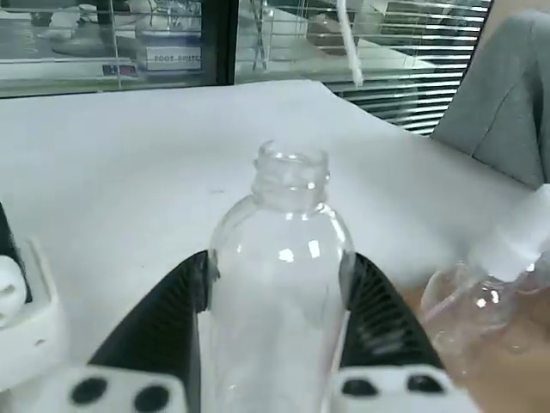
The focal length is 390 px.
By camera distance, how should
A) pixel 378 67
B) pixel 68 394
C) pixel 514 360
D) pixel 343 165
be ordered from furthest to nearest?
1. pixel 378 67
2. pixel 343 165
3. pixel 514 360
4. pixel 68 394

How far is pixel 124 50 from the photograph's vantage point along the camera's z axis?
0.63 m

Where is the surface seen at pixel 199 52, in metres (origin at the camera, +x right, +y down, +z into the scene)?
(-0.142, -0.265, 0.670)

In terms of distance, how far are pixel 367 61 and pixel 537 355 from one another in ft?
2.64

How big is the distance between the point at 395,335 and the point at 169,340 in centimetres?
5.4

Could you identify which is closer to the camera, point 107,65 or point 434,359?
point 434,359

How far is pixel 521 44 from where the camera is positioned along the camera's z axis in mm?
383

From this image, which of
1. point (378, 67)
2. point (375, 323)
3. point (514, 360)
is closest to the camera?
point (375, 323)

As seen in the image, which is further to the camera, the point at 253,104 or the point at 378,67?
the point at 378,67

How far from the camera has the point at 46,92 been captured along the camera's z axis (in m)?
0.61

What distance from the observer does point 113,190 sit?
0.37 metres

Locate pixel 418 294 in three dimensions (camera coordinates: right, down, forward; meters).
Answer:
(0.106, 0.068, 0.302)

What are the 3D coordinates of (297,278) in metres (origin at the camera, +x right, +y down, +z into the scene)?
(0.005, 0.023, 0.123)

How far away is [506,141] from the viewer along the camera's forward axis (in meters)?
0.46

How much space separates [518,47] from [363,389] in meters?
0.43

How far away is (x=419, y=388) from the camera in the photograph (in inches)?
3.00

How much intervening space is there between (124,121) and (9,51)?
25.0 centimetres

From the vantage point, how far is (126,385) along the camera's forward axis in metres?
0.07

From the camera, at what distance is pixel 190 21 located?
633mm

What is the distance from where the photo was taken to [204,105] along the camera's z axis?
577mm

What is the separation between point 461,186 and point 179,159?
335mm

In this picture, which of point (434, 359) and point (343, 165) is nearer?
point (434, 359)

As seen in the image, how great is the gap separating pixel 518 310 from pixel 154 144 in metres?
0.40
